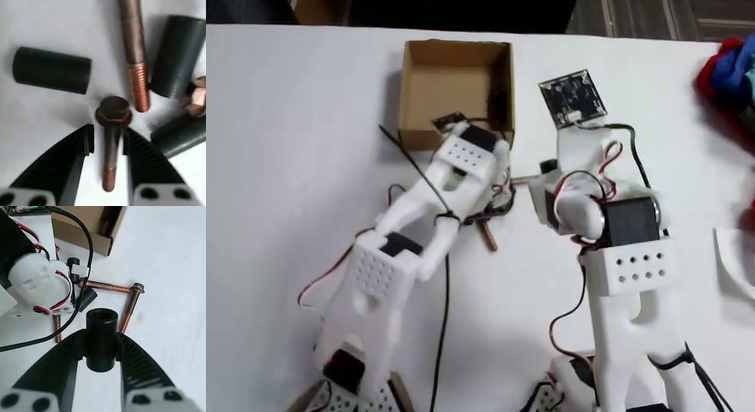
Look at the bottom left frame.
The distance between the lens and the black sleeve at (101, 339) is 0.119 m.
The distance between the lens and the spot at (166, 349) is 0.271 m.
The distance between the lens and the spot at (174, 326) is 0.276 m.
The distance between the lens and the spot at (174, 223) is 0.297 m.
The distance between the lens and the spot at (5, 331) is 0.260 m.
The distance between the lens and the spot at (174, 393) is 0.079 m.
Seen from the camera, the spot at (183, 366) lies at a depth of 0.270 m.
